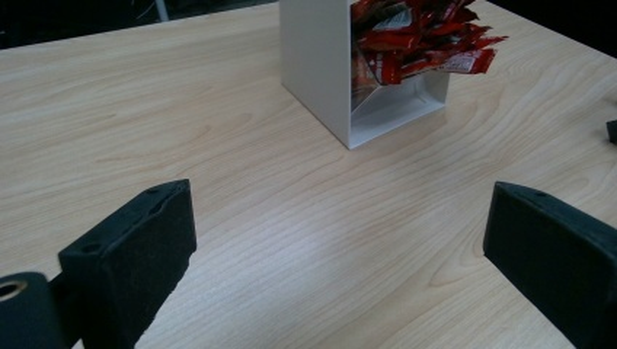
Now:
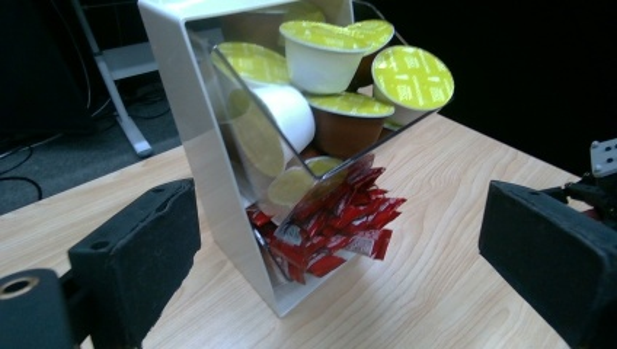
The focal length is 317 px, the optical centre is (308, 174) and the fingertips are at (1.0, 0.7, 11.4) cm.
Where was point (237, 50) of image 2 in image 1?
out of view
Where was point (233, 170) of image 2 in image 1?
out of view
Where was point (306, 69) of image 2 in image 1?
out of view
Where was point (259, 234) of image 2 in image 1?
[353, 37]
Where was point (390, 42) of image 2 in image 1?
out of view
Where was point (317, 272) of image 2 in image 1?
[412, 73]
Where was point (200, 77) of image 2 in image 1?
out of view
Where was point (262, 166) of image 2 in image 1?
out of view
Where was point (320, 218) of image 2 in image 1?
[427, 16]
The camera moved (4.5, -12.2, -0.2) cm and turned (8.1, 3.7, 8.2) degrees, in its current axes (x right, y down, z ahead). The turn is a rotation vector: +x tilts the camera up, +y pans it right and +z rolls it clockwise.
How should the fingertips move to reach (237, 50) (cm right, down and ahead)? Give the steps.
Match in image 1: out of view, so can't triangulate
Depth ≈ 20.0 cm
Right of the camera = (x - centre x) · depth / focal length = (237 - 308) · 20.0 / 317 = -4.5 cm
Down from the camera = (y - centre y) · depth / focal length = (50 - 174) · 20.0 / 317 = -7.8 cm
From the fingertips = (right, down, depth) - fingertips = (-4.5, -7.8, 20.0) - (1.0, 0.7, 11.4) = (-5.5, -8.5, 8.6) cm
Between the fingers? no
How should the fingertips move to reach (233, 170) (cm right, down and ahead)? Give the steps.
Match in image 1: out of view, so can't triangulate
Depth ≈ 23.3 cm
Right of the camera = (x - centre x) · depth / focal length = (233 - 308) · 23.3 / 317 = -5.5 cm
Down from the camera = (y - centre y) · depth / focal length = (170 - 174) · 23.3 / 317 = -0.3 cm
From the fingertips = (right, down, depth) - fingertips = (-5.5, -0.3, 23.3) - (1.0, 0.7, 11.4) = (-6.5, -1.0, 11.9) cm
Between the fingers? no
